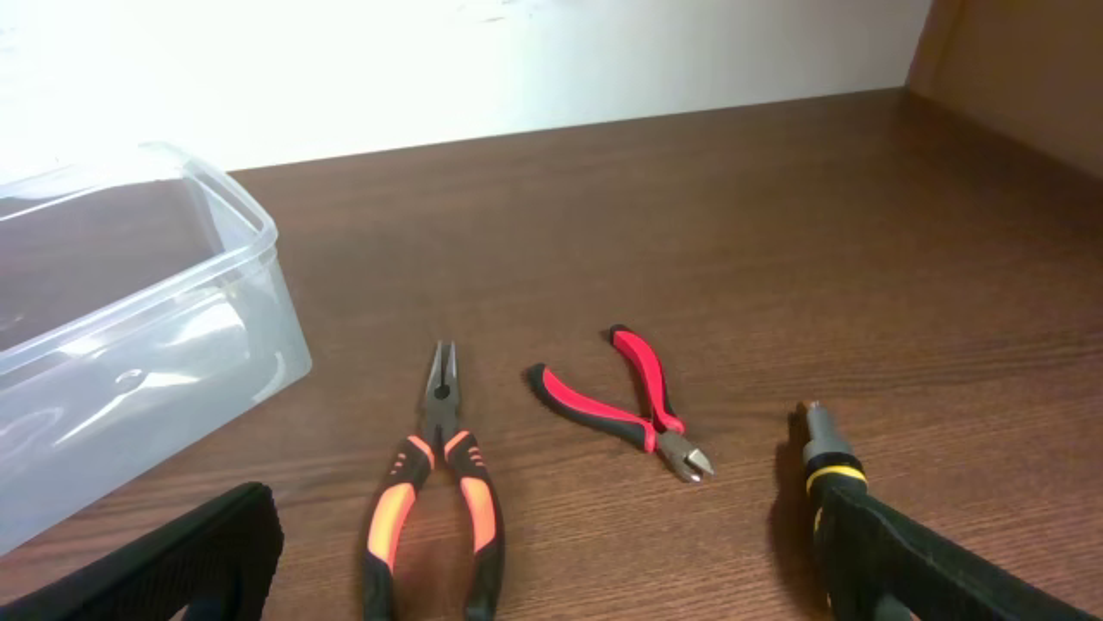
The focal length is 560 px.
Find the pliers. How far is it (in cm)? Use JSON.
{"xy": [652, 432], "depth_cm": 28.2}
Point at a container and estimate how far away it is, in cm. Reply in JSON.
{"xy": [150, 335], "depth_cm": 25.5}
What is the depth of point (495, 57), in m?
0.56
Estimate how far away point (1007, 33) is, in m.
0.54
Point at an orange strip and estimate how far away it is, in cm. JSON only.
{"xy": [397, 501], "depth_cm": 25.2}
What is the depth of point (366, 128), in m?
0.58
